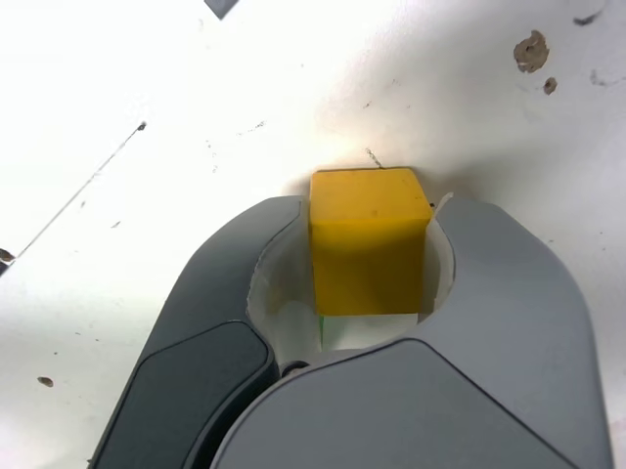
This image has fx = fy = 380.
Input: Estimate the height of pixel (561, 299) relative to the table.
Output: 3.7 in
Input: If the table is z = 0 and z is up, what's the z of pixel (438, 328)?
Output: 3.9 in
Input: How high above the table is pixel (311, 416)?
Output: 4.6 in
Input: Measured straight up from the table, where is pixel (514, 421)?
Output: 4.6 in
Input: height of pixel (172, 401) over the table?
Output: 4.4 in
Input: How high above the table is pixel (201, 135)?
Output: 0.0 in
